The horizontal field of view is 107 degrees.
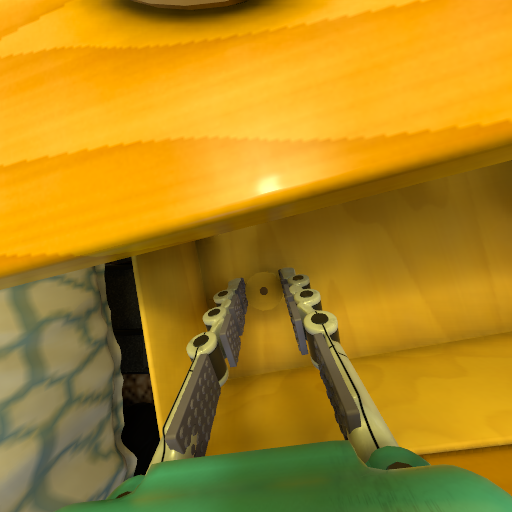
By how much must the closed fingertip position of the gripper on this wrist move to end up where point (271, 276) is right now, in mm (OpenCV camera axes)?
(7, -14, 11)

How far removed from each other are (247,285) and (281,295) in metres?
0.03

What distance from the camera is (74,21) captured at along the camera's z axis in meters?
0.07

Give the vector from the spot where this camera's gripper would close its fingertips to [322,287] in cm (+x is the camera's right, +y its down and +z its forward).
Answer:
(6.5, 0.3, 5.5)

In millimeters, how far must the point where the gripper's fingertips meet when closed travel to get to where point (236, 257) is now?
80

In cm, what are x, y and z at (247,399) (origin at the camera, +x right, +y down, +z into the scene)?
(-0.7, 12.5, 16.5)

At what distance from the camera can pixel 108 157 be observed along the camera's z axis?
2.52 inches

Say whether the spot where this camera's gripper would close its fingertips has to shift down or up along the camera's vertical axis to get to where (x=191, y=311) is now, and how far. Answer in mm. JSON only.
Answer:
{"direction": "down", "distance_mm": 22}

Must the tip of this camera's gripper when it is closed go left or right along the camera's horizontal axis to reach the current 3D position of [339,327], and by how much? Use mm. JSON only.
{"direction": "right", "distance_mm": 81}

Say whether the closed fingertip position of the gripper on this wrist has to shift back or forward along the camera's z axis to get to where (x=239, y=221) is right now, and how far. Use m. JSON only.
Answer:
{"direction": "back", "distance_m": 0.081}

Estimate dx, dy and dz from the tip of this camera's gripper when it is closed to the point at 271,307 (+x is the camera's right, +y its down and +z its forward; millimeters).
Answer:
(7, 12, 9)

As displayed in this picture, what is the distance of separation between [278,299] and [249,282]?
0.03 m

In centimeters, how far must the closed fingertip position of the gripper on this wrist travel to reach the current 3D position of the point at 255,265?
6.9

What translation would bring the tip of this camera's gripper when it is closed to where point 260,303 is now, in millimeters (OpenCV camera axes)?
(-2, 9, 10)

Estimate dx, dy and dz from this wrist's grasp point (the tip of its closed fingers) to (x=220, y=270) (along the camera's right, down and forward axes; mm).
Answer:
(-46, -14, 70)

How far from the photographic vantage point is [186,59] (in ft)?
0.21

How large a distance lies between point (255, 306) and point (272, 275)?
0.03 m

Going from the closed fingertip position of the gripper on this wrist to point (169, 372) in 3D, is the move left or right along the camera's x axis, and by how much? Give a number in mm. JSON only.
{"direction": "left", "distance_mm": 65}

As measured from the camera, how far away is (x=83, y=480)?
0.33 m

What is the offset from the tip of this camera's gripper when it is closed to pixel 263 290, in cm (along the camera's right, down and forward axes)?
(0.0, -0.2, 1.0)
